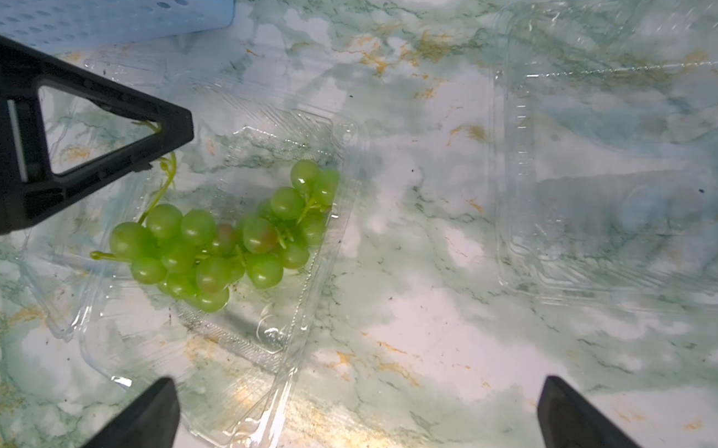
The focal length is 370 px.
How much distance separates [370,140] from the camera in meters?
0.236

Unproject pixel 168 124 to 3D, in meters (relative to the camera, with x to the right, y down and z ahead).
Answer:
(-0.095, -0.047, 0.177)

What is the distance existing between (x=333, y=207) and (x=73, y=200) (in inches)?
5.35

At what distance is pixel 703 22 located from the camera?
0.654ft

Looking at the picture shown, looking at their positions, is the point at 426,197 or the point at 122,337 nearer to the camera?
the point at 426,197

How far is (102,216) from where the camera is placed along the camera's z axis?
279 mm

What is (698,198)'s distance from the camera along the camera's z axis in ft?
0.645

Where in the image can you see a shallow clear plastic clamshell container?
(246, 435)

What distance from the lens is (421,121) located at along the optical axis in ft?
0.752

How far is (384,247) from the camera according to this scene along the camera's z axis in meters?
0.230

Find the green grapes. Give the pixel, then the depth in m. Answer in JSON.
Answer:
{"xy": [199, 248], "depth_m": 0.203}

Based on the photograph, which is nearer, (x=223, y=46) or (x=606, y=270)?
(x=606, y=270)

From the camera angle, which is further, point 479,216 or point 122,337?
point 122,337

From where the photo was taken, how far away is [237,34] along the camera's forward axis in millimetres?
263

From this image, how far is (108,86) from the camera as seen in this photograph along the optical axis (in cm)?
15.2

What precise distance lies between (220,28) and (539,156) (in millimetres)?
238

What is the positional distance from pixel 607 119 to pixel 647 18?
0.195ft

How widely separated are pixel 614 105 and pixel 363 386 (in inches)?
8.16

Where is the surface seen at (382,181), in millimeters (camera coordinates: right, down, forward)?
(15, -26, 232)
